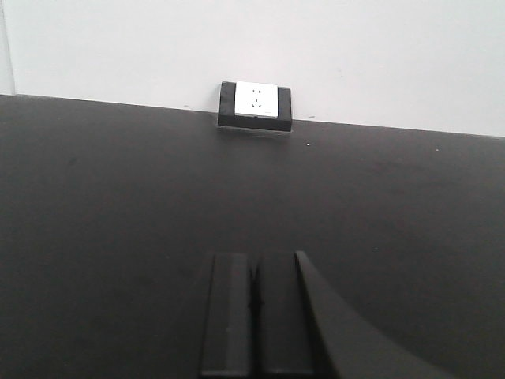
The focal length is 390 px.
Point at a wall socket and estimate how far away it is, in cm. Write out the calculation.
Pixel: (256, 99)
Opposite edges: (235, 98), (277, 101)
Apparent size = √((277 − 235)² + (101 − 98)²) = 42 px
Real size ≈ 8.4 cm
Distance from the camera = focal length × real size ÷ apparent size = 390 × 8.4 ÷ 42 = 78.0 cm
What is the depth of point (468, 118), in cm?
85.6
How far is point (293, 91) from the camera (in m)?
0.82
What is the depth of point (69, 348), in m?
0.28
